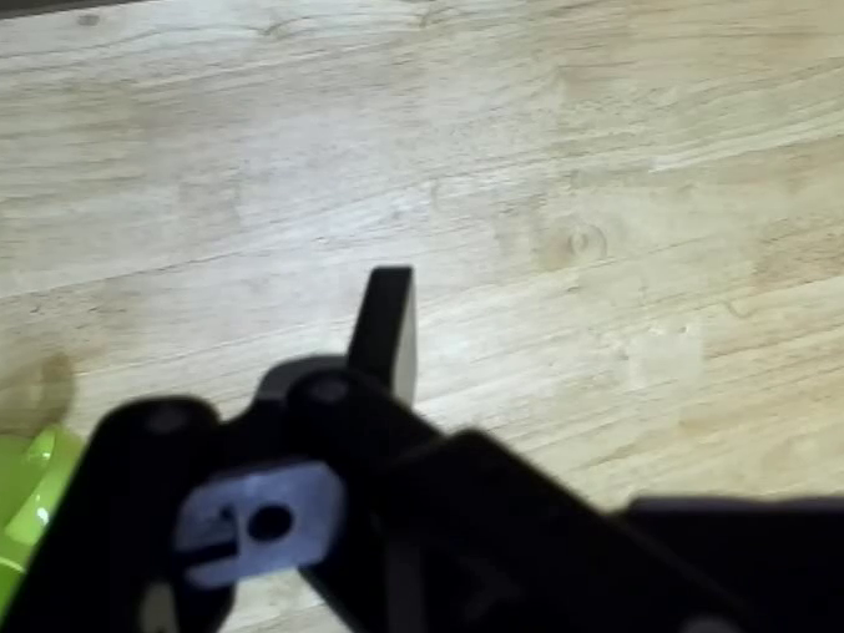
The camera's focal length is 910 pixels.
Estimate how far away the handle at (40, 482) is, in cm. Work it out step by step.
Real span ~ 6.0 cm
Edge pixels: (15, 540), (64, 427)
Span in pixels = sqrt((64 - 15)**2 + (540 - 427)**2) = 123 px
Depth = focal length * real span / span in pixels = 910 * 6.0 / 123 = 44.4 cm
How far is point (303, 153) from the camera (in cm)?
48.9
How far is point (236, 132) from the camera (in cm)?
47.5
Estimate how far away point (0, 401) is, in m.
0.49
